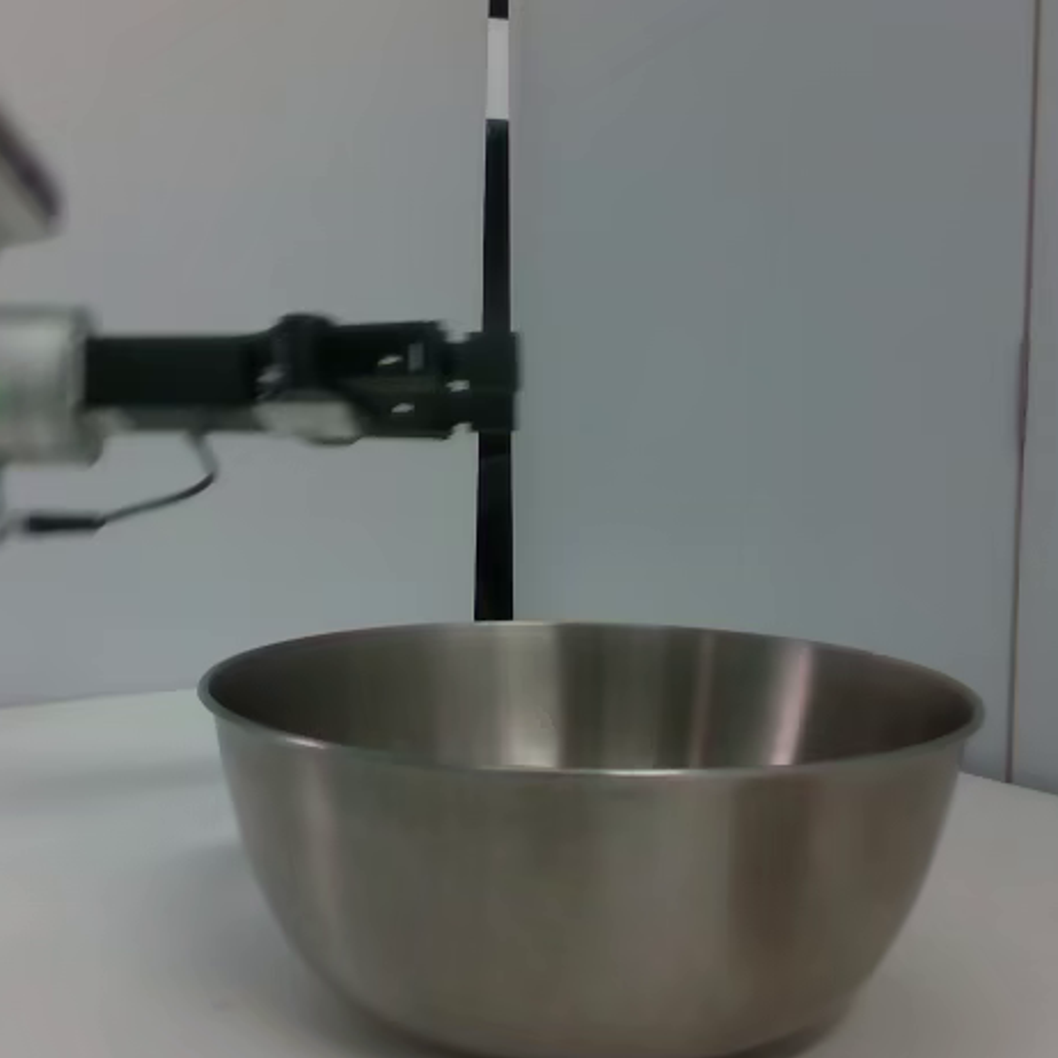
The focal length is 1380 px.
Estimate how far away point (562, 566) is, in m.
0.93
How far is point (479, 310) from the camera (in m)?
0.97
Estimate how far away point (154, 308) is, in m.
0.84
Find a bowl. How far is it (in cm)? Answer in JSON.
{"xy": [553, 843], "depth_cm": 30.3}
